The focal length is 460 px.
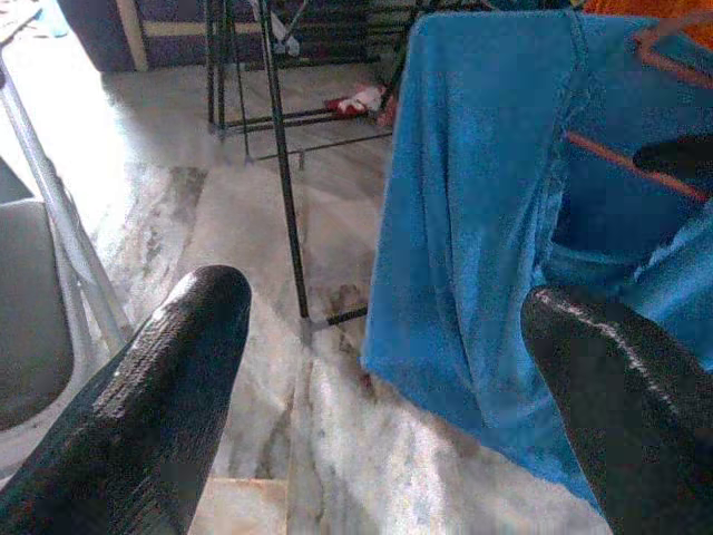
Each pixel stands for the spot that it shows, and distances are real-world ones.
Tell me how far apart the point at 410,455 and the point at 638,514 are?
0.867 meters

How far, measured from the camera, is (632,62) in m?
0.358

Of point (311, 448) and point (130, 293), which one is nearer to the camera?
point (311, 448)

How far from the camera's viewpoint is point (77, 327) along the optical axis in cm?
51.4

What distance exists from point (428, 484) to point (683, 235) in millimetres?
644

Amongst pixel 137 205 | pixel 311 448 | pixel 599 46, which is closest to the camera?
pixel 599 46

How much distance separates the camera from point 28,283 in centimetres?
54.4

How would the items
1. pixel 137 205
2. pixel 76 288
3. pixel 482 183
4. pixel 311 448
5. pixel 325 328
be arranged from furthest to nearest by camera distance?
1. pixel 137 205
2. pixel 325 328
3. pixel 311 448
4. pixel 76 288
5. pixel 482 183

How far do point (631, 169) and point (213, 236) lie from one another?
1.001m

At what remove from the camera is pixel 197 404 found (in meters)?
0.073

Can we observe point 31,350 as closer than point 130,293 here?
Yes

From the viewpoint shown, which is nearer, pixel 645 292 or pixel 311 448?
pixel 645 292

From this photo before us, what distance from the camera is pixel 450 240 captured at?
53.6cm

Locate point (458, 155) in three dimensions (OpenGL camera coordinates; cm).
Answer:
(9.7, 11.2, -46.3)

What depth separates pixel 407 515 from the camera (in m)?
0.800

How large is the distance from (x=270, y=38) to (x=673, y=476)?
811mm

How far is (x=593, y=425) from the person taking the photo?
77 millimetres

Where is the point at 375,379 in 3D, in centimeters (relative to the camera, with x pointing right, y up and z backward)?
(2.8, -24.1, -96.2)

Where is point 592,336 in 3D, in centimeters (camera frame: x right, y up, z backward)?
(3.9, -1.2, -7.8)

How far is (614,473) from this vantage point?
0.072m

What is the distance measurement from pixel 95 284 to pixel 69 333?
123 mm

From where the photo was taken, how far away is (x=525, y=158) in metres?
0.429

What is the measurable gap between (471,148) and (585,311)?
394 millimetres
